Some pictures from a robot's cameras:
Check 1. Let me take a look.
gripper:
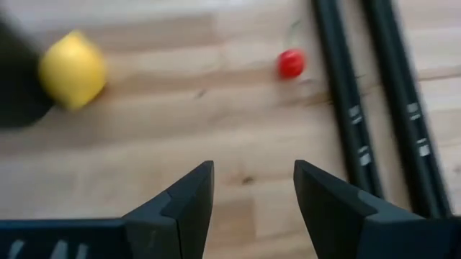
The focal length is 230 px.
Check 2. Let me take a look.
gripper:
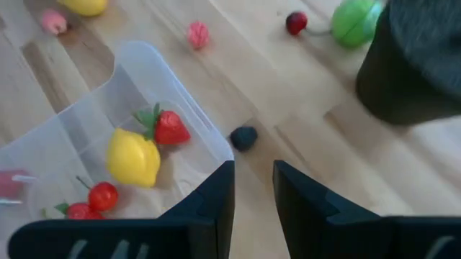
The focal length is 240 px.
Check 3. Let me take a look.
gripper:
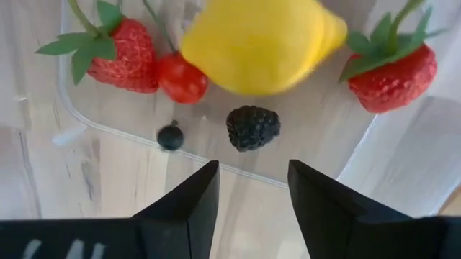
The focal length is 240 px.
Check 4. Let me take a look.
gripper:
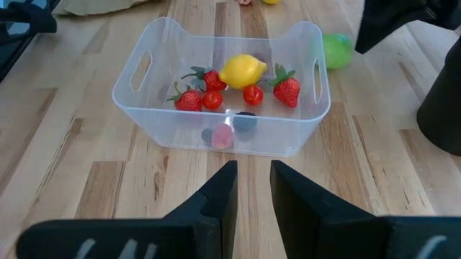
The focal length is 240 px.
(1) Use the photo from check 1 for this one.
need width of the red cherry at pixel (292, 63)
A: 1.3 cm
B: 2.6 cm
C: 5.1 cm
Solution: B
